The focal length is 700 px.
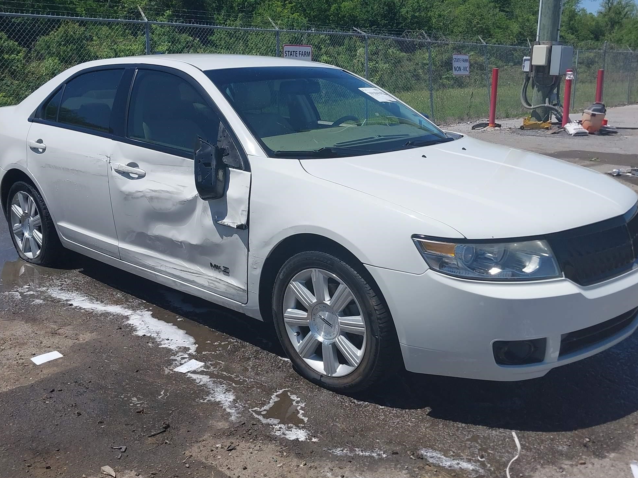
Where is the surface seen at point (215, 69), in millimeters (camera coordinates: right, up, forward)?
(-651, 1071, 4364)

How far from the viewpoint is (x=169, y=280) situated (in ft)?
14.2

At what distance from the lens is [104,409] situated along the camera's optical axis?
3477mm

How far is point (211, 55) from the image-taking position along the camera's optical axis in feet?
16.3

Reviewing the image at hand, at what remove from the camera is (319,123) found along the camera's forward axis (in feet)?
14.4

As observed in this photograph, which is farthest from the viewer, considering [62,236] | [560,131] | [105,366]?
[560,131]

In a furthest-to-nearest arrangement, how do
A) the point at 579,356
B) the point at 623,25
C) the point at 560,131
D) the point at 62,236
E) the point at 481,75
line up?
the point at 623,25 → the point at 481,75 → the point at 560,131 → the point at 62,236 → the point at 579,356

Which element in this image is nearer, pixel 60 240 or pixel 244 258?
pixel 244 258

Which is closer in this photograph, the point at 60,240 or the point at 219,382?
the point at 219,382

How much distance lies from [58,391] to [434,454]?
6.44 feet

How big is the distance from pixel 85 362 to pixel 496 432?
7.51 feet

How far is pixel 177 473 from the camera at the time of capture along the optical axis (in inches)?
116

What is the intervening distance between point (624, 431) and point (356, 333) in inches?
51.5

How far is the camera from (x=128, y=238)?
4550 mm

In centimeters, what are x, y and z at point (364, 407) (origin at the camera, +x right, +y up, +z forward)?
(22, -83, 347)

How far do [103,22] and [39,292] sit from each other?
7.65 m

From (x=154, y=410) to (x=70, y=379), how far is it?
63 cm

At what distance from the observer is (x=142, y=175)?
432 cm

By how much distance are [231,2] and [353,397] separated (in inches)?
1231

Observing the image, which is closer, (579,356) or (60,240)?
(579,356)

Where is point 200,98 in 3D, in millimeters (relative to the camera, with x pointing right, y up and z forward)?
(-720, 855, 4207)

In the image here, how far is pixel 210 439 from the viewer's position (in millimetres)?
3201

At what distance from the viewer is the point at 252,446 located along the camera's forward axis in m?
3.15
